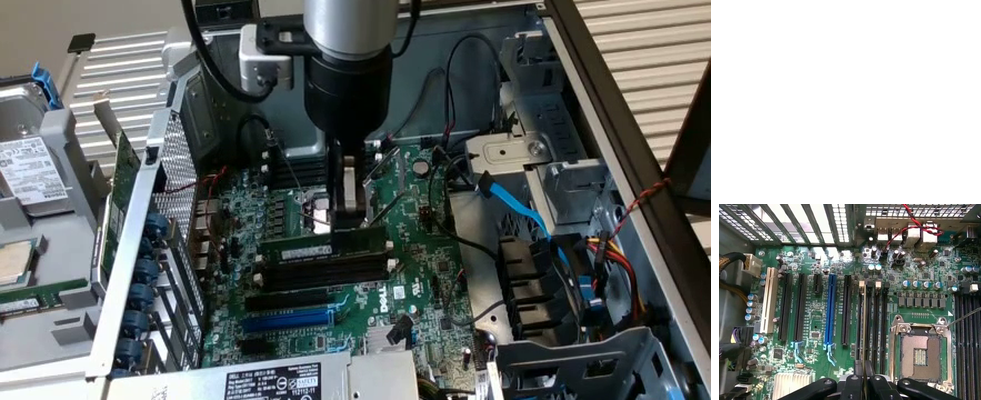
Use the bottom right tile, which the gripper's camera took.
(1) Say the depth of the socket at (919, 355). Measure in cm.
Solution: About 20.2 cm
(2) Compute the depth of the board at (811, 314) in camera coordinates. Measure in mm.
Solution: About 216 mm
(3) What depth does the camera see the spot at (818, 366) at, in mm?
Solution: About 207 mm
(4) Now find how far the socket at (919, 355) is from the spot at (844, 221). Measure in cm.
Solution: About 18.3 cm
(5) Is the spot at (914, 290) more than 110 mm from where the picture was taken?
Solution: Yes
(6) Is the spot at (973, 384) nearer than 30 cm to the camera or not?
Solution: Yes
